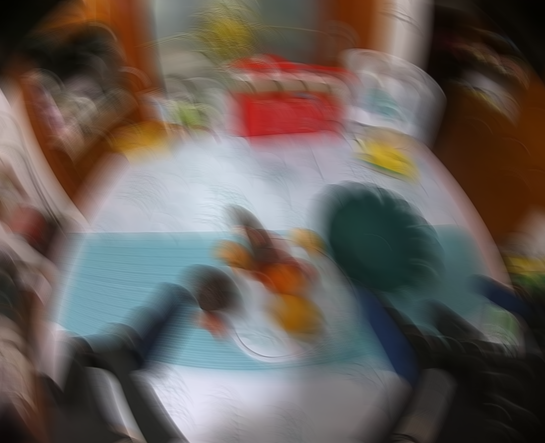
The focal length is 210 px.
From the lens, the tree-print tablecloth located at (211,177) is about 46.5 cm away.
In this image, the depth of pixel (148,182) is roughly 46.4 cm.
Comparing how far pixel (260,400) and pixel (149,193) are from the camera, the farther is pixel (149,193).
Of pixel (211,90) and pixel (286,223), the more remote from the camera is pixel (211,90).
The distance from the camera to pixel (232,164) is 49.4 cm.
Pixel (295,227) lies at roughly 38.0 cm from the camera.
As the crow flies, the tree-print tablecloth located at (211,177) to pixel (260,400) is 45.2 cm.
